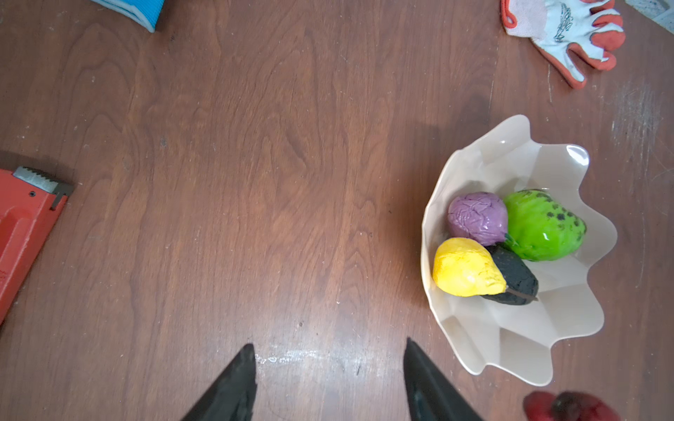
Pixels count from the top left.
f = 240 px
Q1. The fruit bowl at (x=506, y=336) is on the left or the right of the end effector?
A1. right

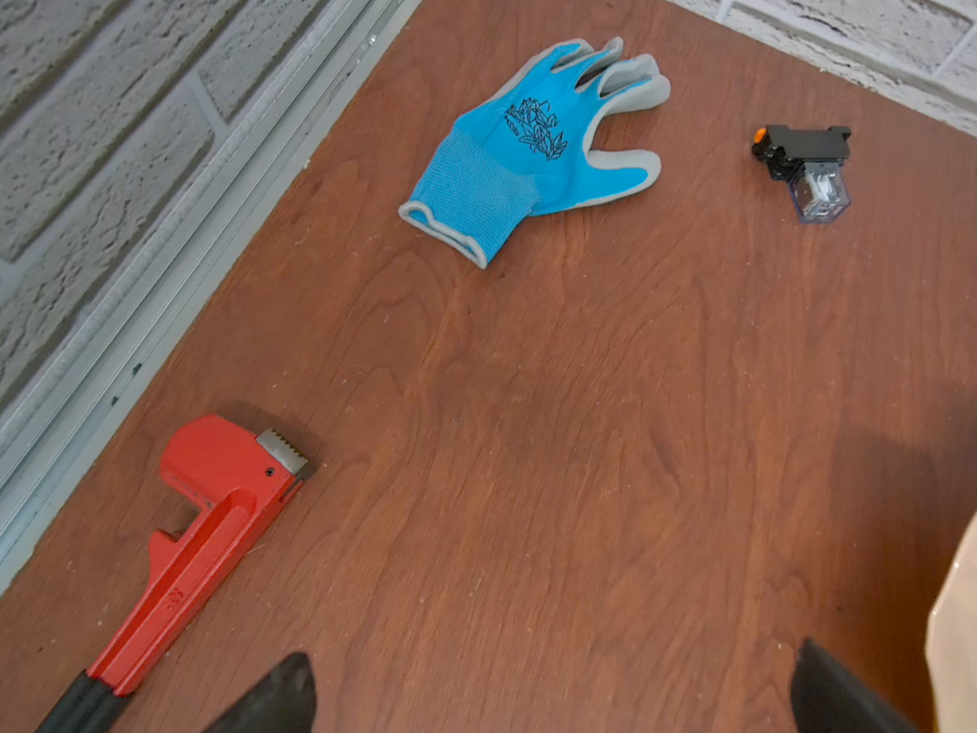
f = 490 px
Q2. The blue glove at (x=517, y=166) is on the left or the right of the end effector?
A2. left

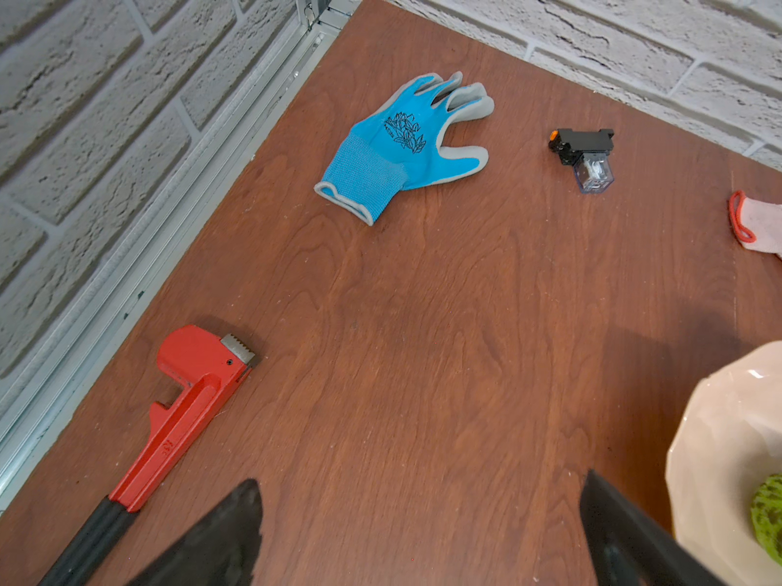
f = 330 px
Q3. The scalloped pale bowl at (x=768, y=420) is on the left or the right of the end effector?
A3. right

